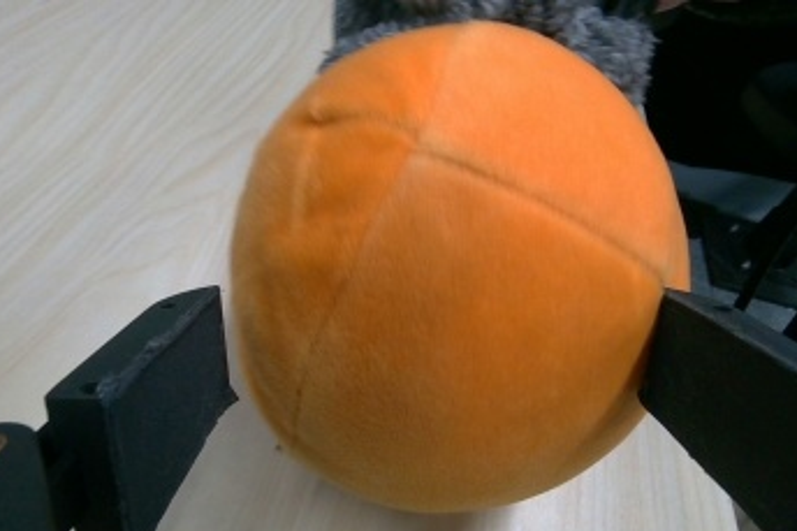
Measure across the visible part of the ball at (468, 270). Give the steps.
Physical size ≈ 7.8 cm
Opposite edges: (243, 190), (649, 335)
Size in pixels = √((649 − 243)² + (335 − 190)²) = 431 px
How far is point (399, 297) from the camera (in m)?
0.077
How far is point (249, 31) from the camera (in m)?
0.359
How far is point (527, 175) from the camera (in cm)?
7.7
